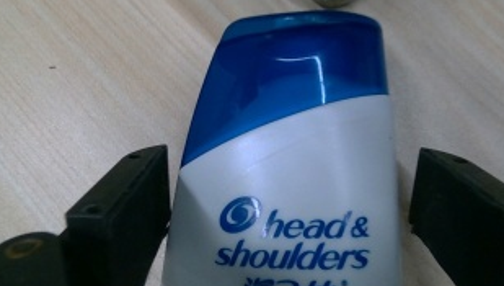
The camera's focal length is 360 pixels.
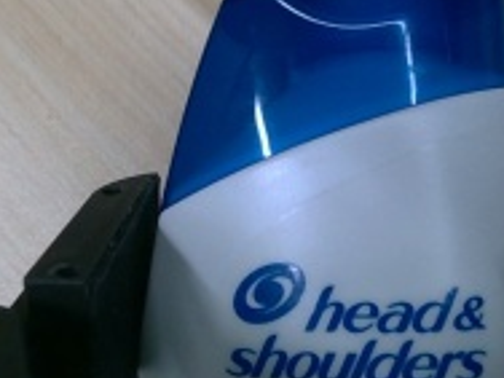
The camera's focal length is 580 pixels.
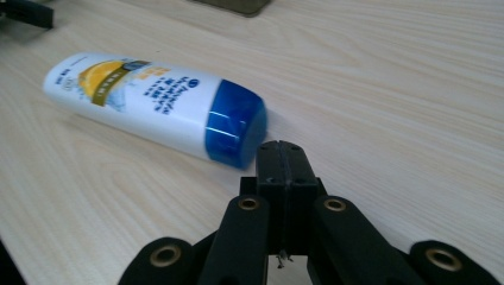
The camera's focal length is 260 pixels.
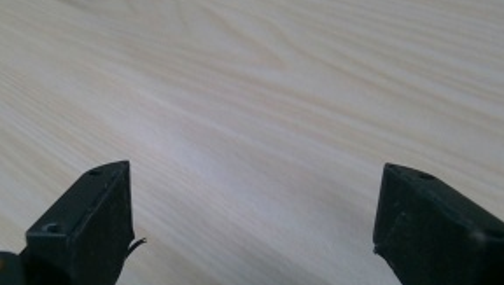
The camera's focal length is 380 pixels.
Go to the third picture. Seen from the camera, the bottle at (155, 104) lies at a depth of 15.6 cm.
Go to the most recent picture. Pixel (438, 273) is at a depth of 7.9 cm.
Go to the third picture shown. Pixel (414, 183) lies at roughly 13.7 cm from the camera.
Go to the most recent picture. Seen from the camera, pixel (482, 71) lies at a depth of 19.0 cm.
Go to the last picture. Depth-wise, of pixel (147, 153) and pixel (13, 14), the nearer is pixel (147, 153).
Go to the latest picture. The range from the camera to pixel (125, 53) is 20.0 cm.
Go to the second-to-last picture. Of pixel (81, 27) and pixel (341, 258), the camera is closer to pixel (341, 258).
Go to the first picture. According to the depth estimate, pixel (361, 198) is 7.5 cm from the camera.
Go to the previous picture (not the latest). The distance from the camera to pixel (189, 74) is 16.8 cm.
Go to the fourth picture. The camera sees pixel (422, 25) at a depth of 21.0 cm.
